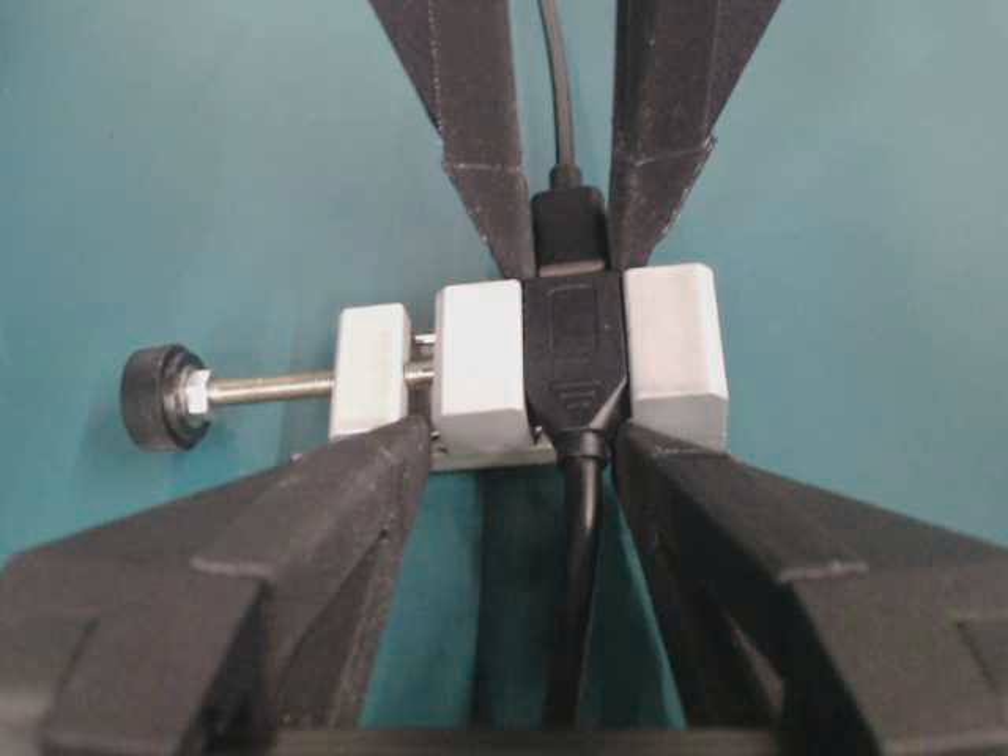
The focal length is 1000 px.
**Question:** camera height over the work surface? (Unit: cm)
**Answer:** about 15.9 cm

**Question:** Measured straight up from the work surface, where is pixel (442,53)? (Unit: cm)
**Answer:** about 6.6 cm

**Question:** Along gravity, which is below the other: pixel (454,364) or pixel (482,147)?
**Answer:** pixel (454,364)

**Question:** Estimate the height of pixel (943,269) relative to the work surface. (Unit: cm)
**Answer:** about 0.0 cm

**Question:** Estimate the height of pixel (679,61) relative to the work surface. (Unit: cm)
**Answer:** about 6.2 cm

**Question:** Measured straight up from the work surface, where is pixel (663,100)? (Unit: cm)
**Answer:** about 5.6 cm

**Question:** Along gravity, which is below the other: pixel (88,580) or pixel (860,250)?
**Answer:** pixel (860,250)

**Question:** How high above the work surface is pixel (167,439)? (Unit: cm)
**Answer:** about 1.8 cm

